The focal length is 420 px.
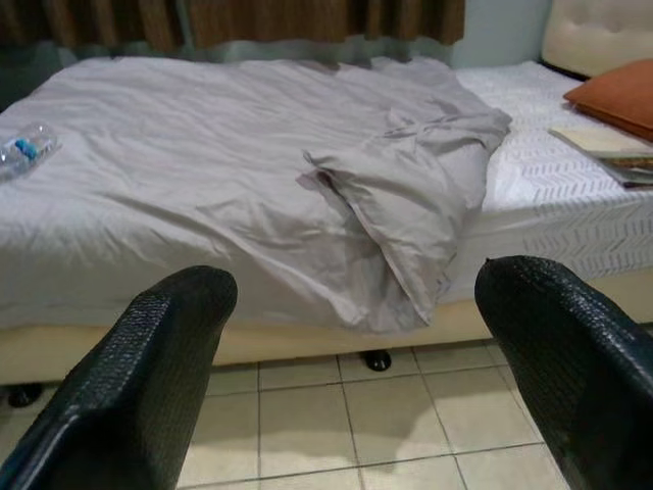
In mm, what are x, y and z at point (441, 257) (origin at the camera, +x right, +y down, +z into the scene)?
(172, 21, 640)

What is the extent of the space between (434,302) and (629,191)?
0.450 meters

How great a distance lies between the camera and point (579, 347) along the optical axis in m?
0.067

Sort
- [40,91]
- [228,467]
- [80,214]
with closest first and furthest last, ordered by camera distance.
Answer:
[80,214] → [228,467] → [40,91]

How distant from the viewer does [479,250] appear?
2.456ft

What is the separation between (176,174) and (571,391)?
2.408 feet

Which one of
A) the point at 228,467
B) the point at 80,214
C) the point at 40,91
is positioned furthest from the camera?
the point at 40,91

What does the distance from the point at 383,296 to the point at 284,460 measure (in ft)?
1.256

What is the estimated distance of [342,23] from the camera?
1.245 meters

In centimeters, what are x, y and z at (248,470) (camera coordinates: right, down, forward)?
(-15.2, 42.2, 76.9)

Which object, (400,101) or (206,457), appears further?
(400,101)

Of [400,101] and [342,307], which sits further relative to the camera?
[400,101]

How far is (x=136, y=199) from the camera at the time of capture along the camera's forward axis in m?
0.639

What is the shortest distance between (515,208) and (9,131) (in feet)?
3.311

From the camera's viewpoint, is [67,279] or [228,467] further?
[228,467]

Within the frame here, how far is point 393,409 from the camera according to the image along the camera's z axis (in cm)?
86.6

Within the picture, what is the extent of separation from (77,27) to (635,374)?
1.529 meters

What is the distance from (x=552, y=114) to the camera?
1071 millimetres

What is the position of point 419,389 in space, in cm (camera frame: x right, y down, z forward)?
(19.7, 31.8, 90.3)

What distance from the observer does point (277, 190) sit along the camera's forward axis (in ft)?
2.275

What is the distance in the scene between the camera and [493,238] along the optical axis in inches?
29.32

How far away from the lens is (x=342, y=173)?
0.659m

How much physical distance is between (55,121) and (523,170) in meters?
0.983
